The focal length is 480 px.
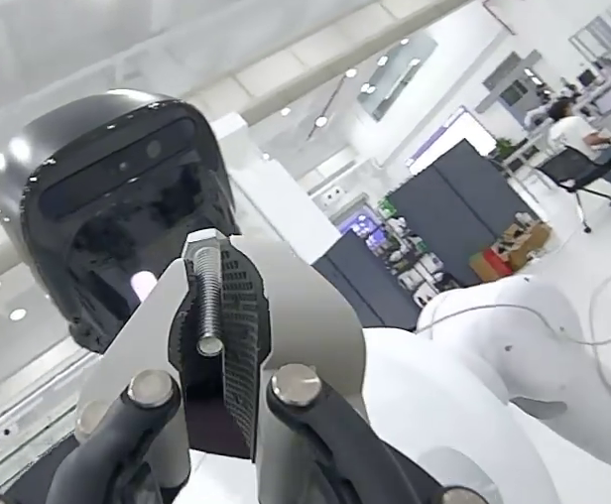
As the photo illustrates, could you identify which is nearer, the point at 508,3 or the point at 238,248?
the point at 238,248

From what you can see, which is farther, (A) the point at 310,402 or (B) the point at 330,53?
(B) the point at 330,53

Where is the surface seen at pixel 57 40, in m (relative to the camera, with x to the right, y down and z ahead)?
(-2.032, -1.705, 3.661)

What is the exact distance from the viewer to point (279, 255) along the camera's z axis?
11.7cm

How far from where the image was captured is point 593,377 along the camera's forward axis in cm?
46.6

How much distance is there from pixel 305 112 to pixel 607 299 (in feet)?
15.381

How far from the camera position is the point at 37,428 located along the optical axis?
551.6cm

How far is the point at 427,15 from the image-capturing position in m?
6.575

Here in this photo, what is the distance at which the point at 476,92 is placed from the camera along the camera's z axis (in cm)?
697.9

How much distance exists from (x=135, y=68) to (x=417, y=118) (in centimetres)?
410.7

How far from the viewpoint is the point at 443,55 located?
7165 millimetres

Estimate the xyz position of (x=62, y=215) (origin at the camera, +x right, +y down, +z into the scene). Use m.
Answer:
(-0.148, -0.021, 0.271)

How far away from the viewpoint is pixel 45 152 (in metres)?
0.266

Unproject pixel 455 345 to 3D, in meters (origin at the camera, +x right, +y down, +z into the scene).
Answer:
(0.129, 0.086, 0.436)

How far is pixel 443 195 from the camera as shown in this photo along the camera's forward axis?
4528 millimetres

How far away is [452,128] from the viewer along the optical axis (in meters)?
6.922

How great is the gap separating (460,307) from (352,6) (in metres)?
6.708

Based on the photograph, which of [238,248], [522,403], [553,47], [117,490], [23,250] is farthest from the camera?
[553,47]

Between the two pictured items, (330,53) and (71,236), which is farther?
(330,53)

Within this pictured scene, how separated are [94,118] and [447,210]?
443.0 cm

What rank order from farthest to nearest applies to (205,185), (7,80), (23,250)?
(7,80) > (205,185) > (23,250)

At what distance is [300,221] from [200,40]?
2.113 meters

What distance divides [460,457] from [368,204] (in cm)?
650.2
